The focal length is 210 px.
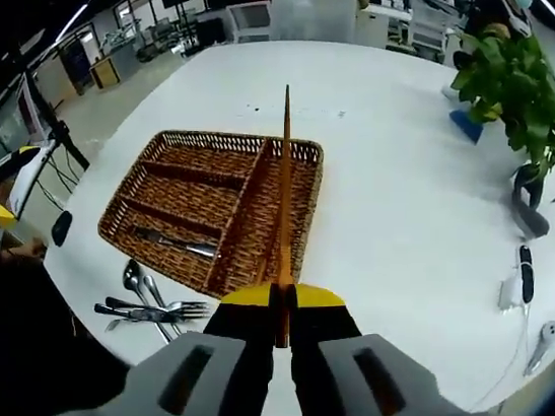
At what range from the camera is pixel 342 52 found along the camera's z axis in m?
0.639

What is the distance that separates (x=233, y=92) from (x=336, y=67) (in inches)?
13.41

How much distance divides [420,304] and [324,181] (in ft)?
0.826

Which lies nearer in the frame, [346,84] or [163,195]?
[163,195]

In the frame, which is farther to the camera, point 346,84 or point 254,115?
point 346,84

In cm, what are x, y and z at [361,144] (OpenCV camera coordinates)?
(16.4, -12.1, 38.1)

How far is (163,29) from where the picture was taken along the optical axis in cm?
344.2

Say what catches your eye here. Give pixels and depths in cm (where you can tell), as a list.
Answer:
- white bench [400, 206]: 30.8 cm
- woven wicker tray [293, 154]

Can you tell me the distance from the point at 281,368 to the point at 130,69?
5.589m

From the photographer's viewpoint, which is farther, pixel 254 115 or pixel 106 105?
pixel 106 105

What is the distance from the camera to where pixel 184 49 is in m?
3.299

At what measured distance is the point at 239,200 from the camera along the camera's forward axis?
0.287m

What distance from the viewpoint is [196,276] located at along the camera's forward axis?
0.284 m

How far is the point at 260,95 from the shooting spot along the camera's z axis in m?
0.502

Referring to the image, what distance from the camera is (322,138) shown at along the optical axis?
399 millimetres

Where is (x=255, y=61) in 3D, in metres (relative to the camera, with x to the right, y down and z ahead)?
(-0.084, -0.530, 0.644)

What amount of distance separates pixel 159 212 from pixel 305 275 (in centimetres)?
24.3

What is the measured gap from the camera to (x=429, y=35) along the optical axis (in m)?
1.199
